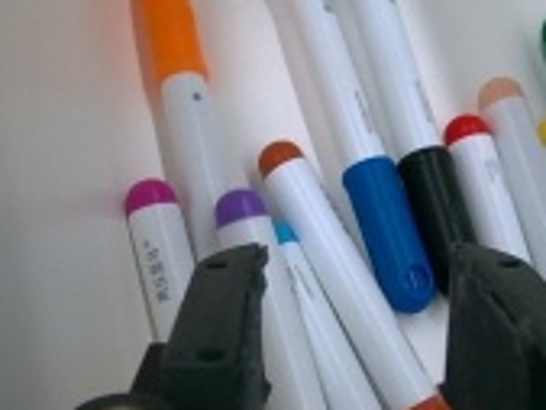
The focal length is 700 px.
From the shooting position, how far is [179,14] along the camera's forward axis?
0.744ft

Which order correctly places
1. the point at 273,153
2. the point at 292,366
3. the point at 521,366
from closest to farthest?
the point at 521,366 → the point at 292,366 → the point at 273,153

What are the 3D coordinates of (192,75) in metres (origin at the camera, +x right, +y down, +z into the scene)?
(-0.025, -0.040, 0.222)

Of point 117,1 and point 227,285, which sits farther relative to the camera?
point 117,1

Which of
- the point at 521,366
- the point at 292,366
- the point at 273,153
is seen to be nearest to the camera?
the point at 521,366

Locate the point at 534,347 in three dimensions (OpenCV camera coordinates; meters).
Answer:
(0.028, 0.015, 0.073)

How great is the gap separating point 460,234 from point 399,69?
0.060 m

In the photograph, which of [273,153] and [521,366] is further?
[273,153]

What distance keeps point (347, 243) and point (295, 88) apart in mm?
61

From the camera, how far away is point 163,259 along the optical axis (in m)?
0.197

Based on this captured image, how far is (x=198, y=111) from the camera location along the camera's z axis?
0.723 feet

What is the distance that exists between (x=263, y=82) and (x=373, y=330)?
92 mm

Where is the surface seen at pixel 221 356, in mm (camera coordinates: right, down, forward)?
(-6, 17, 76)

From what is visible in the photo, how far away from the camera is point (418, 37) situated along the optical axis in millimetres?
246

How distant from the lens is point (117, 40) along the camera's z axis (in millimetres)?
226

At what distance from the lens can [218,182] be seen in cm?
21.4

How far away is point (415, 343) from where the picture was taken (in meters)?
0.208

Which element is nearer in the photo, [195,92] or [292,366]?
[292,366]

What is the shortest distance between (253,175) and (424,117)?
0.057 metres

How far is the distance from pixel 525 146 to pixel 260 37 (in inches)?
3.74

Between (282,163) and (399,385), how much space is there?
7.3 cm

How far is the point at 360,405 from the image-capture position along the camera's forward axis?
0.190 metres

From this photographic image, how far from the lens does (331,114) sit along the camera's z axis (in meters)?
0.228
